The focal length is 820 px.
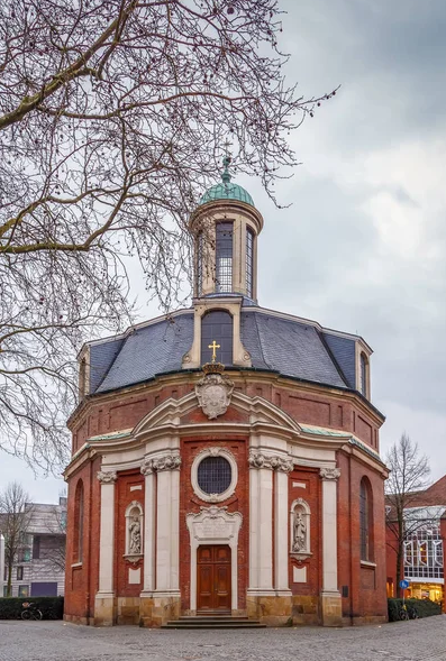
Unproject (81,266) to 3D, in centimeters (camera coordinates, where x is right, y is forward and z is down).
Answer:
(-189, 1102, -86)

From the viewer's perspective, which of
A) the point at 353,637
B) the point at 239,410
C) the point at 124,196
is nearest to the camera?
the point at 124,196

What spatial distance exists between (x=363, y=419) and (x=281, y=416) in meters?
6.42

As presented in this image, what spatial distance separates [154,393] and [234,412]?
3.30 m

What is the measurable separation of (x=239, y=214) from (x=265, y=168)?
2571 centimetres

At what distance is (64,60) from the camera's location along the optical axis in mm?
9602

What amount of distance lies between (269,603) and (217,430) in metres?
5.83

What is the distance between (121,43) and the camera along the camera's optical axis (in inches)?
369

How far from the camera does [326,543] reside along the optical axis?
2886 cm

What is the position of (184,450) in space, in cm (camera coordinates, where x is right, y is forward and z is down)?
(-131, 2830, 413)

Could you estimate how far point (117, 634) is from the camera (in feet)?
81.3

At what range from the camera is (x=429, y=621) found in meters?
35.8

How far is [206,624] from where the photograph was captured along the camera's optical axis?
1034 inches

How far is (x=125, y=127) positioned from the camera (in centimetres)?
1013

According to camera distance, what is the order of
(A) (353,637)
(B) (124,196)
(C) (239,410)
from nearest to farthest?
(B) (124,196), (A) (353,637), (C) (239,410)

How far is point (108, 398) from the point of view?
3141 centimetres

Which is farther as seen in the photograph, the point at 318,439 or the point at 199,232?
the point at 318,439

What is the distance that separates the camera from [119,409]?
3116cm

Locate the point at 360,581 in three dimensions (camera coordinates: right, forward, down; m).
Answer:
(5.02, 30.19, 9.21)

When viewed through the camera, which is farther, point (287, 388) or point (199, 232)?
point (287, 388)

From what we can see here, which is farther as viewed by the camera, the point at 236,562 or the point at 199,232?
the point at 236,562

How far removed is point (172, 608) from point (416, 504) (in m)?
39.3

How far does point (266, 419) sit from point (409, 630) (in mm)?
8647
